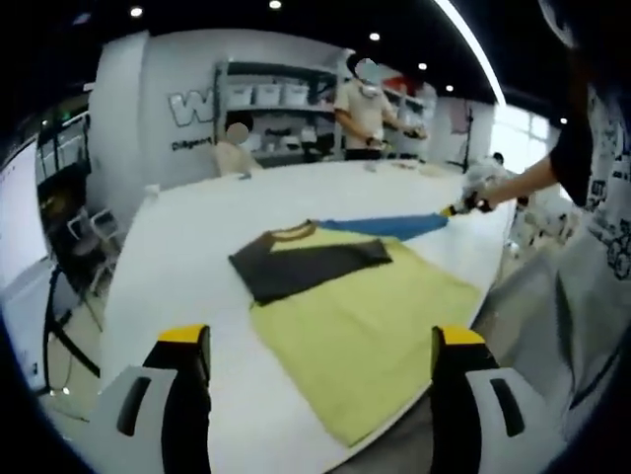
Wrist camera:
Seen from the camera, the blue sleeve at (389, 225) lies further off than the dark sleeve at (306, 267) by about 0.171 meters.
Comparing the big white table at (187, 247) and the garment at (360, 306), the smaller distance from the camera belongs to the garment.
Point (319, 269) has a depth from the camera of 0.395 meters.
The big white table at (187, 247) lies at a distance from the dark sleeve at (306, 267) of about 0.305 meters.
